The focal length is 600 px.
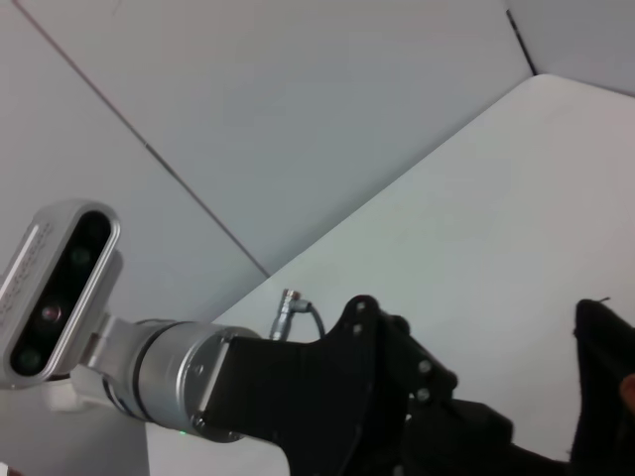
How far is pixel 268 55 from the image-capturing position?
59.2 centimetres

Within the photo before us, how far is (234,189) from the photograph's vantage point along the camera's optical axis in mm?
640

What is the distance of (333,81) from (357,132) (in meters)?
0.065

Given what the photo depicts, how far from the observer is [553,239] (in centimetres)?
51.2

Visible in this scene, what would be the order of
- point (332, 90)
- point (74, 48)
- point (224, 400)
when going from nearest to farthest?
1. point (224, 400)
2. point (74, 48)
3. point (332, 90)

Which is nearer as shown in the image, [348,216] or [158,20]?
[158,20]

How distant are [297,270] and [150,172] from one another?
19.7cm

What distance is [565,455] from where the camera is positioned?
0.380 meters

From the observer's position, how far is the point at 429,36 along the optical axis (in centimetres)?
64.6

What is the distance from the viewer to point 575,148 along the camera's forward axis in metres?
0.579

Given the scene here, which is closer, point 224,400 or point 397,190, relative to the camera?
point 224,400

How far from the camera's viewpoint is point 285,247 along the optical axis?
696mm

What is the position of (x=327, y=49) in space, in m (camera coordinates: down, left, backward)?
(-0.193, -0.004, -0.612)

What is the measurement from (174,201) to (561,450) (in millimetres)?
424

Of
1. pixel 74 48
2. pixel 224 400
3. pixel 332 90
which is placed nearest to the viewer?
pixel 224 400

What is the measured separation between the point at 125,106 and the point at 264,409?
0.436m

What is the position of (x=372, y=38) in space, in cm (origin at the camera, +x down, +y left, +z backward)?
(-20.8, -5.0, -62.3)

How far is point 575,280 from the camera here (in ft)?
1.539

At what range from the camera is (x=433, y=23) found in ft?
2.104

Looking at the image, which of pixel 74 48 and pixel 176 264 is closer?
pixel 74 48

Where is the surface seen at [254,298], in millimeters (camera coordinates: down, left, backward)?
(69, 81, -698)

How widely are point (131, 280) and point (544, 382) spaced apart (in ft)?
1.394

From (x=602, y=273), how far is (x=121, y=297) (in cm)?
46.9
